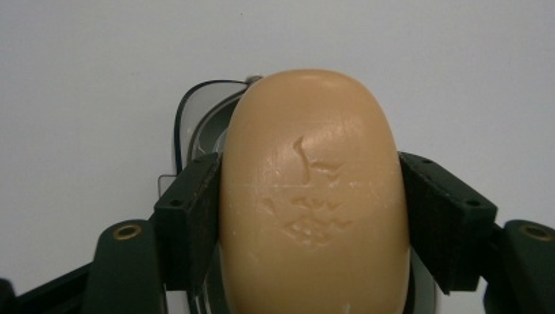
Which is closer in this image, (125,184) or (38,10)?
(125,184)

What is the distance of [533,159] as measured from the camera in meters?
0.181

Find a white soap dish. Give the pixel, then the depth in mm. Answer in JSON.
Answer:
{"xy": [199, 116], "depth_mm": 136}

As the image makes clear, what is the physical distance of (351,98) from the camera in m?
0.093

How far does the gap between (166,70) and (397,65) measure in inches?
6.63

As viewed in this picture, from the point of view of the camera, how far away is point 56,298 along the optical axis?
0.062 metres

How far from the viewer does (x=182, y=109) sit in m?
0.117

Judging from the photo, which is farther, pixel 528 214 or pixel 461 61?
pixel 461 61

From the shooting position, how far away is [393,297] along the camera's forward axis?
78 mm

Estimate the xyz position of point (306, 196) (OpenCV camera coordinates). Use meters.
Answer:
(0.008, 0.011, 0.079)

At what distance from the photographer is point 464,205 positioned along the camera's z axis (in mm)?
67

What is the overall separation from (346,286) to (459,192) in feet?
0.120

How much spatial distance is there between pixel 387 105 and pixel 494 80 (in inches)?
3.40

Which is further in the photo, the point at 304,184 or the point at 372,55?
the point at 372,55

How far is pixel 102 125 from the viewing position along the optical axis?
18.7 centimetres

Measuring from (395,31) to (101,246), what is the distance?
0.248 m

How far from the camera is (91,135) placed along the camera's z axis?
0.183 metres

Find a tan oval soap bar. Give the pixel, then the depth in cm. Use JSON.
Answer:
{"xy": [314, 197], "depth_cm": 7.9}

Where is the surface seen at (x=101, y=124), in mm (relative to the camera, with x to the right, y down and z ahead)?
(-112, -21, 187)
